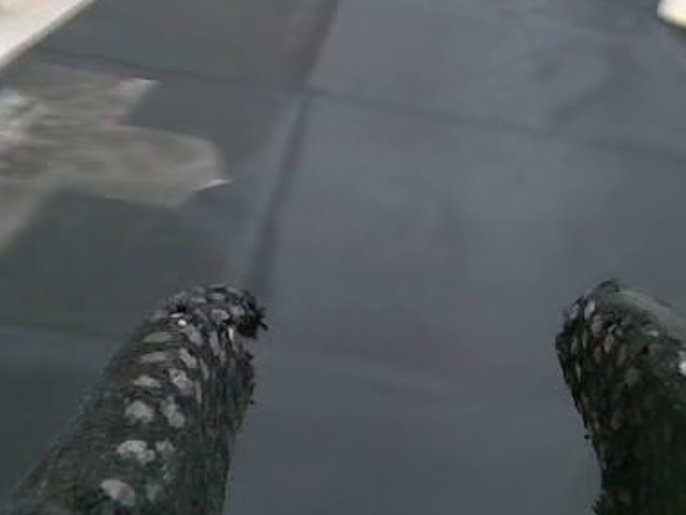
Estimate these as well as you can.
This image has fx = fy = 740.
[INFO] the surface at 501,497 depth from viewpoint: 192 millimetres
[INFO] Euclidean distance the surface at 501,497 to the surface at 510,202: 163 millimetres
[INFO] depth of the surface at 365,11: 520 millimetres
